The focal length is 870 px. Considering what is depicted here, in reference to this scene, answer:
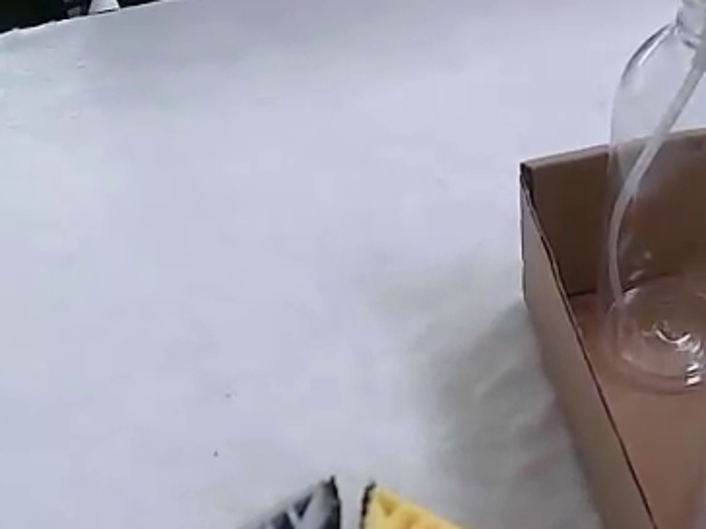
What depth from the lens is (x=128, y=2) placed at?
57.5 centimetres

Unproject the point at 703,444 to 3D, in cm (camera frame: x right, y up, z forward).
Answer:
(9.0, -4.6, 21.9)

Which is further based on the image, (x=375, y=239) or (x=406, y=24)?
(x=406, y=24)

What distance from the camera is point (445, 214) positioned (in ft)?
0.987

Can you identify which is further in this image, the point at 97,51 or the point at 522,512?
the point at 97,51

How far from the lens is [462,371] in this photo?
250 millimetres

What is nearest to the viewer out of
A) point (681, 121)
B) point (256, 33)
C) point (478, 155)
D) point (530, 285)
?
point (681, 121)

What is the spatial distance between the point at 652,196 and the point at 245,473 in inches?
5.04

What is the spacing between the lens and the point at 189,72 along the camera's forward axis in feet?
1.268

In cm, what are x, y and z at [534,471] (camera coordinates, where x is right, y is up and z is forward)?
(4.7, -5.4, 22.3)

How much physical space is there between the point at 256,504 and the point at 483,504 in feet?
0.196

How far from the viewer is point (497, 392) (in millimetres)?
243

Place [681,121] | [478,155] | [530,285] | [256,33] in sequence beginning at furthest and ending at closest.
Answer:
1. [256,33]
2. [478,155]
3. [530,285]
4. [681,121]

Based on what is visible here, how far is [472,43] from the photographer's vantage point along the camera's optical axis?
374 mm

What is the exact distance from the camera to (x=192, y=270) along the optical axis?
0.298m

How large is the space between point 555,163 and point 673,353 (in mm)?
63

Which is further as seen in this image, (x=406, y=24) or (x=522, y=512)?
(x=406, y=24)

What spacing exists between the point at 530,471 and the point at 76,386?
0.453 feet

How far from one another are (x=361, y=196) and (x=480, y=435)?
111 millimetres

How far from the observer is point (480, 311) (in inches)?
10.49

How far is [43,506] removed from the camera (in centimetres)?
23.8

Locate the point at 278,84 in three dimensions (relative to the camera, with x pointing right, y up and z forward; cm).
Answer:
(-3.1, 7.4, 37.1)

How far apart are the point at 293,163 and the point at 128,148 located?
6.9 centimetres
